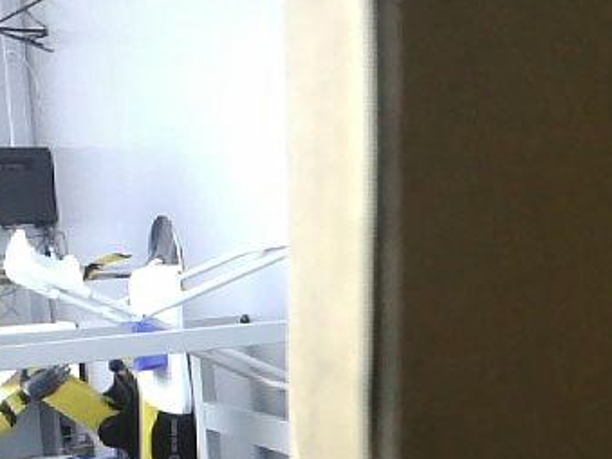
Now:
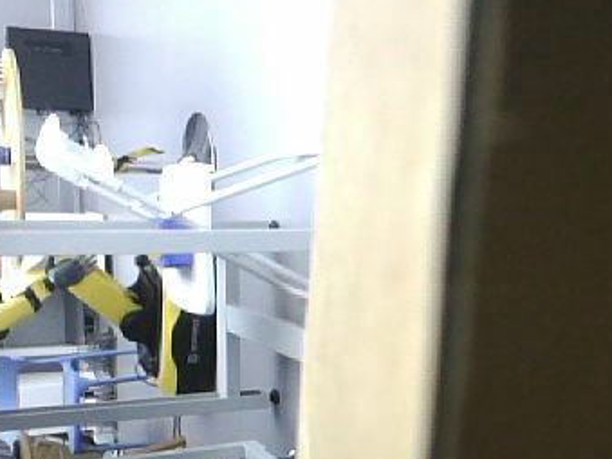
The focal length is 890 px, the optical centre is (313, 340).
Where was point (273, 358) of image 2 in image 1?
[255, 452]
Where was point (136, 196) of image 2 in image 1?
[106, 302]
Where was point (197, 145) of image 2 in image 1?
[163, 247]
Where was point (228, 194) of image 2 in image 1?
[198, 292]
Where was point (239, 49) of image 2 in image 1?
[198, 153]
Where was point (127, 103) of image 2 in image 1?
[91, 213]
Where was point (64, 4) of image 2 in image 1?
[22, 122]
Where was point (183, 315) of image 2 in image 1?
[161, 416]
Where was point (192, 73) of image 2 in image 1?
[153, 179]
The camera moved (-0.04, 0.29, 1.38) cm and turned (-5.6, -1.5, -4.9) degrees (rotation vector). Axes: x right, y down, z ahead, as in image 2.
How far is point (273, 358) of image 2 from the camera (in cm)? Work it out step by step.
Match in image 1: (255, 452)
Lens distortion: small
Without the rotation = (255, 452) rotated by (5.6, 1.5, 4.9) degrees = (273, 360)
Shift in y = 360 - 358 = 2 px, too small to triangulate
Estimated depth ≈ 300.7 cm
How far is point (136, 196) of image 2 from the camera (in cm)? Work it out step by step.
Match in image 1: (106, 302)
Lens distortion: small
Without the rotation = (106, 302) rotated by (5.6, 1.5, 4.9) degrees = (136, 198)
Shift in y = 198 - 196 = 2 px, too small to triangulate
Estimated depth ≈ 232.8 cm
